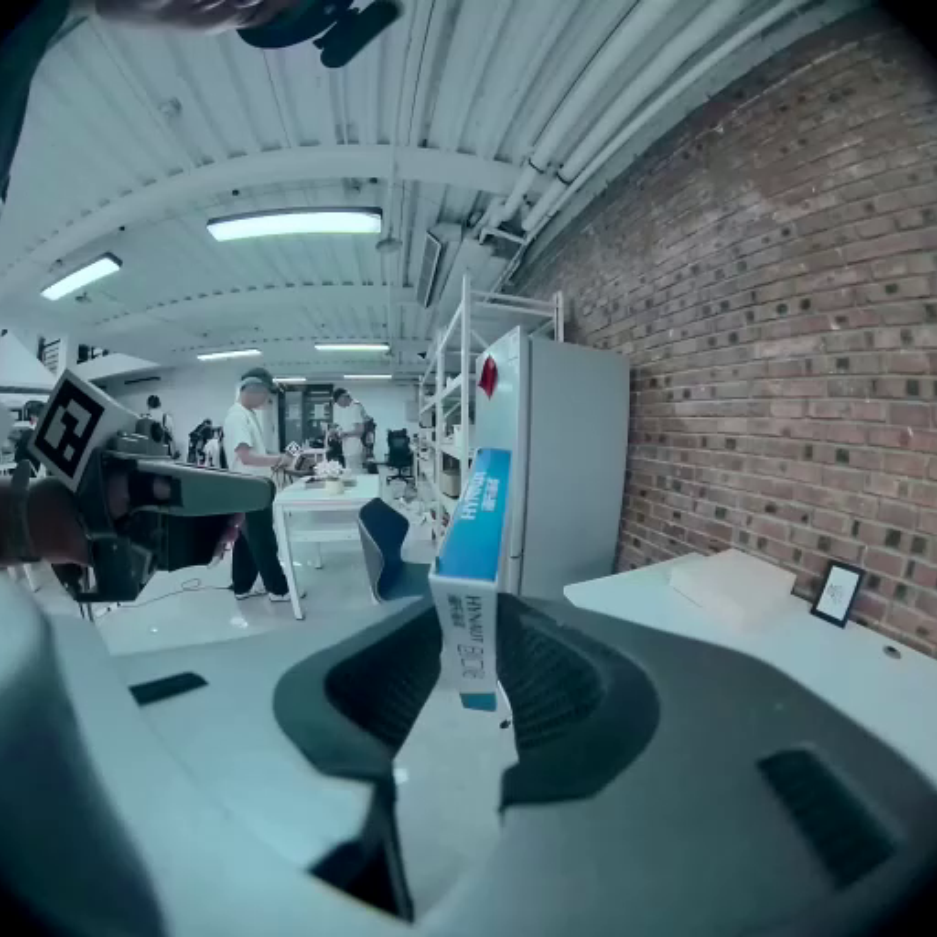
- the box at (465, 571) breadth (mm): 23
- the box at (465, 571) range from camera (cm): 8.8
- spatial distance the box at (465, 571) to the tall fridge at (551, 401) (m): 0.960
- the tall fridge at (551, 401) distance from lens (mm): 957
